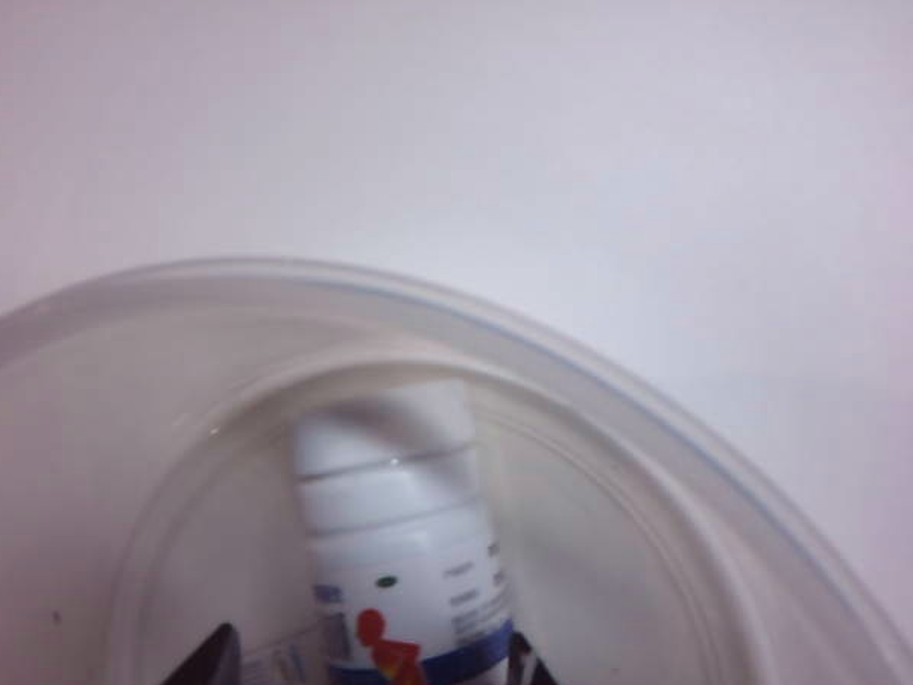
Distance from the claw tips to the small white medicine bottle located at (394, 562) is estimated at 1 centimetre.
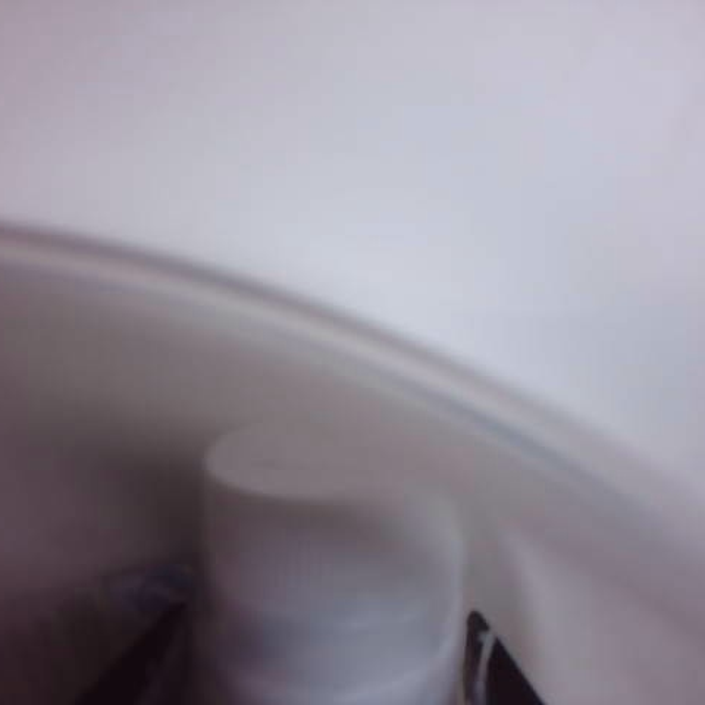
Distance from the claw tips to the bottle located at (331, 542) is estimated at 1 centimetre.
